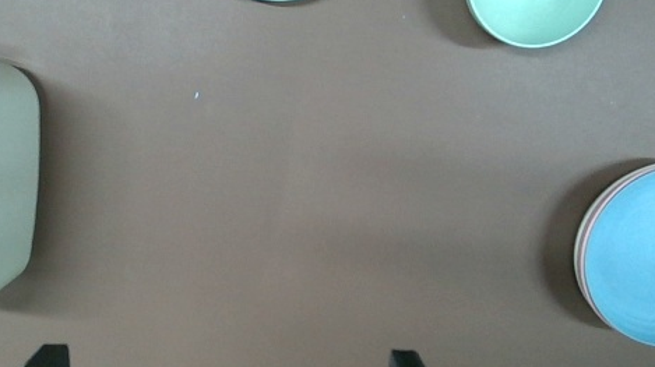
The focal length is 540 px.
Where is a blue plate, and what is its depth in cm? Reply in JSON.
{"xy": [643, 232], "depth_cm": 58.9}
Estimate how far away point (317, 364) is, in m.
0.643
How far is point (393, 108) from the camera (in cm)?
58.7
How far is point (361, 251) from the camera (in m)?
0.617
